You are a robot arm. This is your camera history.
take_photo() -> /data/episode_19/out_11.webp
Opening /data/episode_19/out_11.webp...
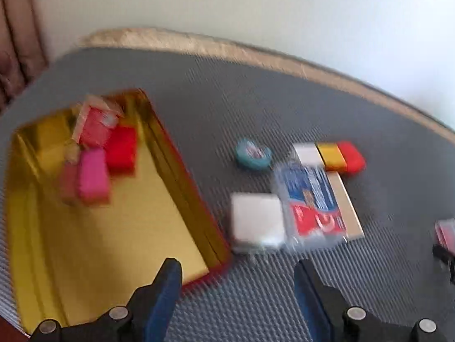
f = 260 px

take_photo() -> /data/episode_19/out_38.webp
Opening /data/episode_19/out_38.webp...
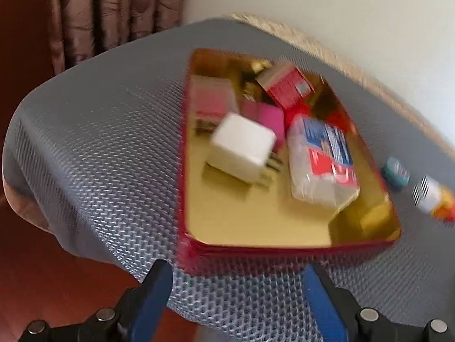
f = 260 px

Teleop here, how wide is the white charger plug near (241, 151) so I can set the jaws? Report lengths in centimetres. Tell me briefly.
5.0 cm
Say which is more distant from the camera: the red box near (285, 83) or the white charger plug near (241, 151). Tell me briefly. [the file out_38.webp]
The red box, by depth.
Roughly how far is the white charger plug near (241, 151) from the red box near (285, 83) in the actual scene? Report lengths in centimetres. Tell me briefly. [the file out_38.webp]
Just about 10.9 cm.
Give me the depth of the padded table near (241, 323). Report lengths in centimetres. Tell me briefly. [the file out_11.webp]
Close to 19.9 cm.
